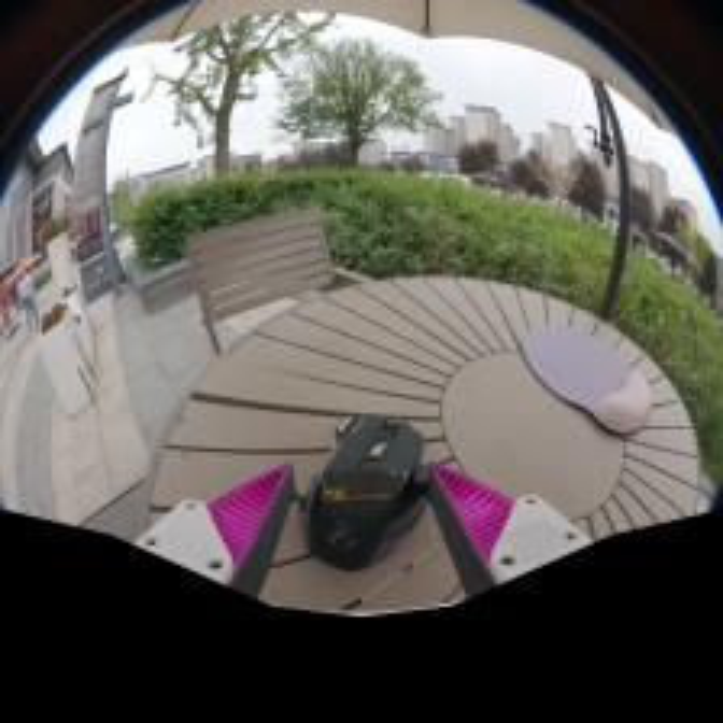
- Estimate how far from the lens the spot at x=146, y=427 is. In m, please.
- 1.17 m.
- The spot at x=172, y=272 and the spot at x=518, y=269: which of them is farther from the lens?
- The spot at x=172, y=272.
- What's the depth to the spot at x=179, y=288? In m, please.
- 2.38 m.
